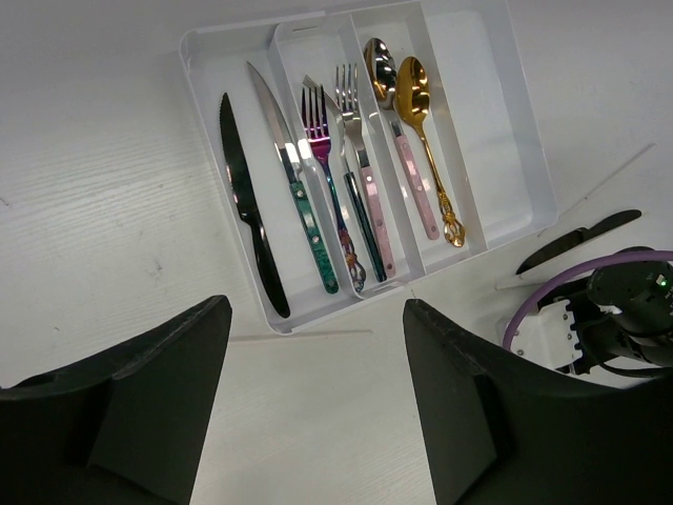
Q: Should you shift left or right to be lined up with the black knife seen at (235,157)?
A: Left, that's it.
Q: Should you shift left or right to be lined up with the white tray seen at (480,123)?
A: Right, that's it.
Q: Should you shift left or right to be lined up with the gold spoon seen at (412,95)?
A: Right, that's it.
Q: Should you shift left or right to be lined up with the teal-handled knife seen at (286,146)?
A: Left, that's it.
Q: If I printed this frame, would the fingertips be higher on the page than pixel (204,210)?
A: No.
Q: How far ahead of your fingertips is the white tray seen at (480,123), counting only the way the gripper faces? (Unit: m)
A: About 0.333 m.
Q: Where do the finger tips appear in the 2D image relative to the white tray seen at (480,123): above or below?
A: The finger tips appear below the white tray seen at (480,123) in the 2D image.
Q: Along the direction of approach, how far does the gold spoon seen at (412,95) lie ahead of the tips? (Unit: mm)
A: 308 mm in the pointing direction.
